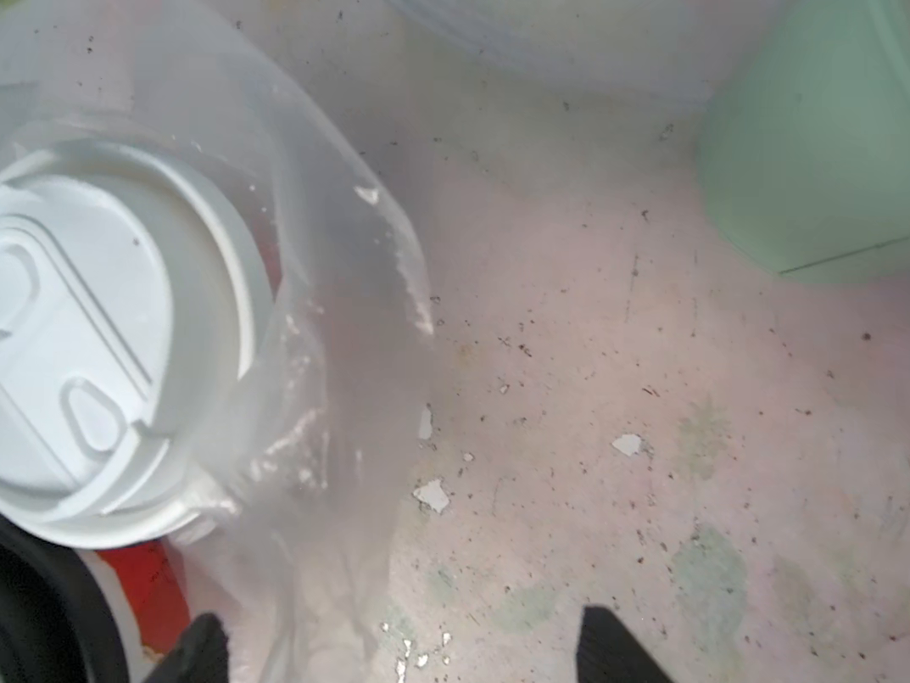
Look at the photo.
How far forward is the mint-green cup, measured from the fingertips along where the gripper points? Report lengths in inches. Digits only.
3.4

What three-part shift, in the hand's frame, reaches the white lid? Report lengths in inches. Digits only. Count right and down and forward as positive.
-3.0, -1.0, 2.7

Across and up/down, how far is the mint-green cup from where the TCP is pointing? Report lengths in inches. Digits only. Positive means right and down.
5.0, -2.2

